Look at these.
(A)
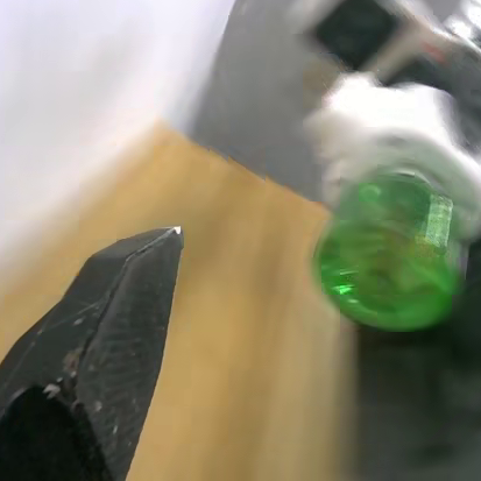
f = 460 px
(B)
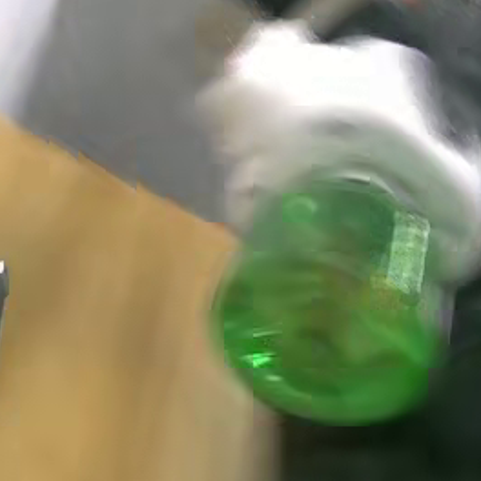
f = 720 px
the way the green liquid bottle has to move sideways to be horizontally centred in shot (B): left.
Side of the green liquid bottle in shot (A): right.
